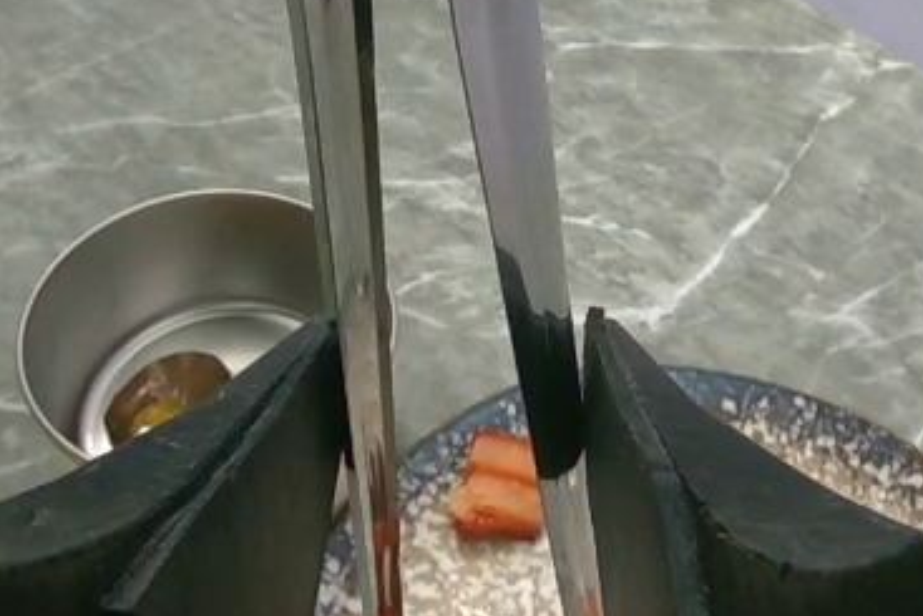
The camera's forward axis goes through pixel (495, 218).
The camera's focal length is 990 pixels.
Question: Estimate the offset from the camera to the food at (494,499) in centimeters, expressed along x right, y down, z forward.
Answer: 0.0, 9.2, 32.4

